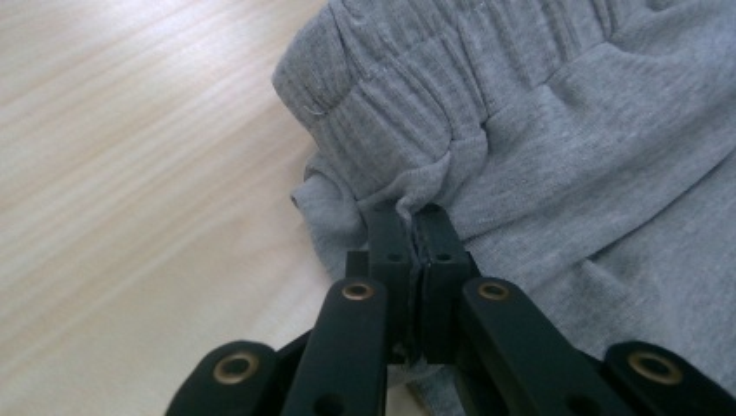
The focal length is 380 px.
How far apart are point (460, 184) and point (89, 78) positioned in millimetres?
160

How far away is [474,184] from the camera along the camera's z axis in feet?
0.350

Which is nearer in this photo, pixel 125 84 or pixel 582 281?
pixel 582 281

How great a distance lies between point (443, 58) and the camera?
98 mm

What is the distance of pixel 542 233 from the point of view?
0.331ft

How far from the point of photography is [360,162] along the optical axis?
0.337 ft

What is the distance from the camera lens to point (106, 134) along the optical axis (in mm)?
144

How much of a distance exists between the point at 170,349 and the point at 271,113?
0.295 ft

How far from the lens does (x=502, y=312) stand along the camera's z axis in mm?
63

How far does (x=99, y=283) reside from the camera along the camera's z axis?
116 millimetres

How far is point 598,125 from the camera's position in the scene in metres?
0.104

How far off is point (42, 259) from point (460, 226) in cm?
13.1

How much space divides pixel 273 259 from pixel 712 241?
12.5 centimetres

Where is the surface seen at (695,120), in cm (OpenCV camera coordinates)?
(9.9, -2.7, 11.3)

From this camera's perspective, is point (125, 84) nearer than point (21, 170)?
No

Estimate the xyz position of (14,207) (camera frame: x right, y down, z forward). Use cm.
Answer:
(-12.2, 0.0, 12.9)

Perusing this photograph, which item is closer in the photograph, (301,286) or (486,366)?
(486,366)
